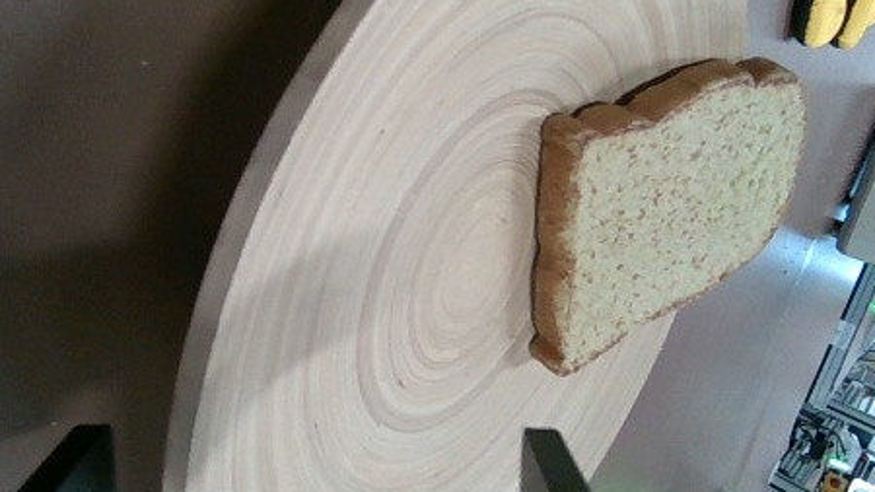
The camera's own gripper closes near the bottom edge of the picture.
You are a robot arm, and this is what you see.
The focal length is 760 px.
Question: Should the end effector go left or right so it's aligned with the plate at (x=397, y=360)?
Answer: right

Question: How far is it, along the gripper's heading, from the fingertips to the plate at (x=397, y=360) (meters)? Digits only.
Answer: 0.094

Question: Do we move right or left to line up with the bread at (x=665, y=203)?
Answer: right

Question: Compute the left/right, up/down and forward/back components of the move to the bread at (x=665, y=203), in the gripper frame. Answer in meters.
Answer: 0.135 to the right; 0.045 up; 0.152 forward

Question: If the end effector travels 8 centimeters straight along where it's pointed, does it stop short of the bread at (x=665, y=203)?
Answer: yes

